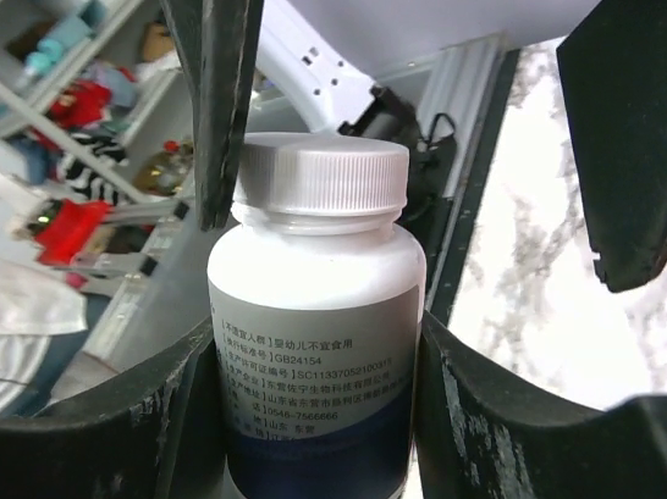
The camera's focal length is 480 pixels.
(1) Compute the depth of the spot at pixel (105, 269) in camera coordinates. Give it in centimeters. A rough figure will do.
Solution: Estimated at 87 centimeters.
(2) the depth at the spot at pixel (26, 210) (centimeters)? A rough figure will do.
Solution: Approximately 97 centimeters.
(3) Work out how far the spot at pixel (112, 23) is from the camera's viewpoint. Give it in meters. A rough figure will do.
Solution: About 1.92 meters.
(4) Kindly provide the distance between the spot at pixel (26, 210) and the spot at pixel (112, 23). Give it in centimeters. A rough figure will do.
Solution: Roughly 129 centimeters in a straight line.
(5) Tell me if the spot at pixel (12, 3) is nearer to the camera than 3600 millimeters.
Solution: yes
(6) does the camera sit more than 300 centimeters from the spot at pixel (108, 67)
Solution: no
